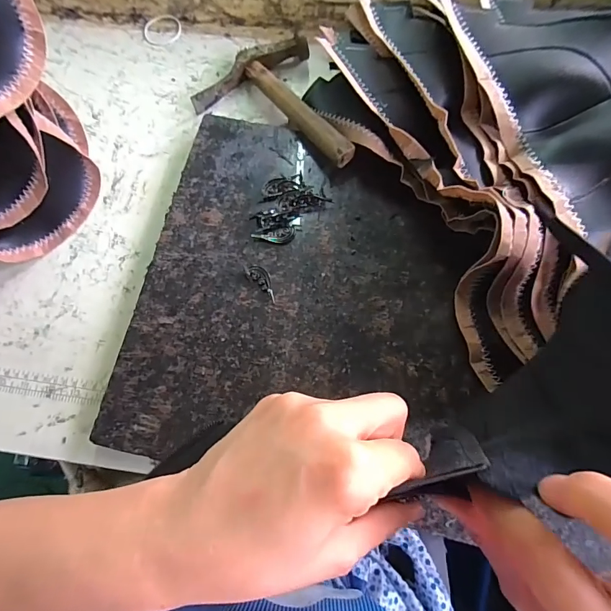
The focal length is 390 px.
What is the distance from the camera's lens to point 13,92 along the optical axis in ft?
1.041

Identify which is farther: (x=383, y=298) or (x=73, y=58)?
(x=73, y=58)

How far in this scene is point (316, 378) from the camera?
35.1 centimetres

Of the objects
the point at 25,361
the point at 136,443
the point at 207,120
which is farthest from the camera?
the point at 207,120

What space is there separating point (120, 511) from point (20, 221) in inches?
13.92

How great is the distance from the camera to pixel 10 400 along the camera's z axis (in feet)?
1.182

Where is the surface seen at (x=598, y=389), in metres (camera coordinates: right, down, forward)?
(0.142, 0.041, 0.193)

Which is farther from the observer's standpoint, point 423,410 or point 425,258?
point 425,258

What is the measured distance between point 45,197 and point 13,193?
0.027m

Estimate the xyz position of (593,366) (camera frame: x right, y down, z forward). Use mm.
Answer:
(143, 31, 199)

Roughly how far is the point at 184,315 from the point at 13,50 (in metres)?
0.262

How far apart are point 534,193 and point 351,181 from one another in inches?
6.51

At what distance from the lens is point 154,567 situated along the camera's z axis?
146 mm

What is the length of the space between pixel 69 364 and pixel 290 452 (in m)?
0.312

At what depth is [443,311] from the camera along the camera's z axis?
1.208ft

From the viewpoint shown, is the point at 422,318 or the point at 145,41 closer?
the point at 422,318

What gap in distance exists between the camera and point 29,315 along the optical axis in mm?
385

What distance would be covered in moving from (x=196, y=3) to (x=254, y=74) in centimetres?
13.9

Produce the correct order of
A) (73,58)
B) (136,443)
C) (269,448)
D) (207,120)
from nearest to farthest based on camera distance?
(269,448) → (136,443) → (207,120) → (73,58)

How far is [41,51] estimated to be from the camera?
12.94 inches

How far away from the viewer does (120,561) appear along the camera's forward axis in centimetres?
15.0

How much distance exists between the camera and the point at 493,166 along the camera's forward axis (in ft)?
1.175

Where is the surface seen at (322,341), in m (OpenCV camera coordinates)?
(0.016, 0.034, 0.361)
